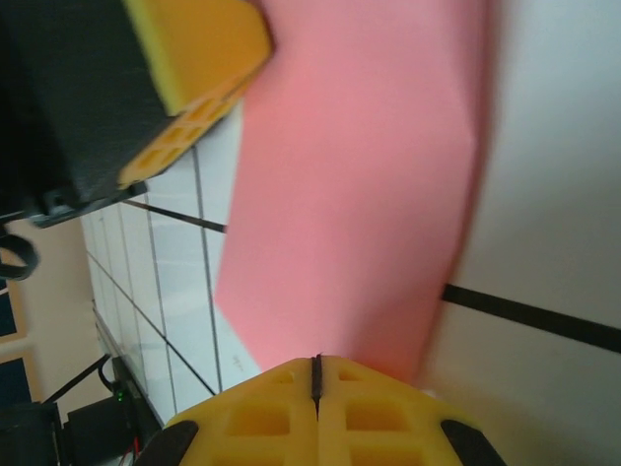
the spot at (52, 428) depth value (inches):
14.7
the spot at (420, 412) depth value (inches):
2.6
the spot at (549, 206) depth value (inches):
2.5
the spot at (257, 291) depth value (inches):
6.1
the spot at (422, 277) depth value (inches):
3.5
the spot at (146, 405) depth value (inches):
15.4
